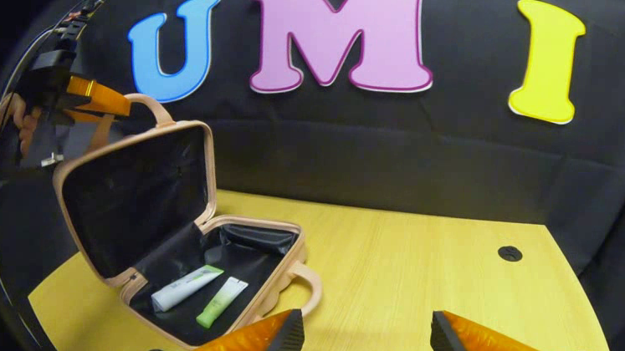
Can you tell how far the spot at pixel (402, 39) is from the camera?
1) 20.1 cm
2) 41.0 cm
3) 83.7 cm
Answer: 2)
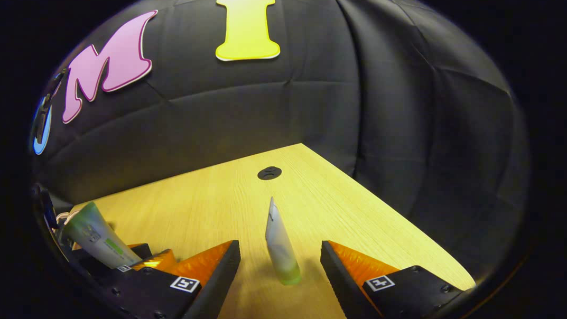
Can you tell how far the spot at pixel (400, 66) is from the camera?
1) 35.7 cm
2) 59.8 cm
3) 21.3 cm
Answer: 1)
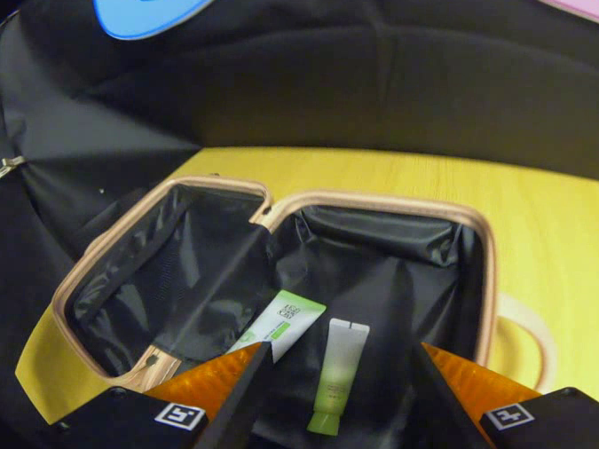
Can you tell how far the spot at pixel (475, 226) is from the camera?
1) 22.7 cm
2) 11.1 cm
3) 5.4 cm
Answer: 1)
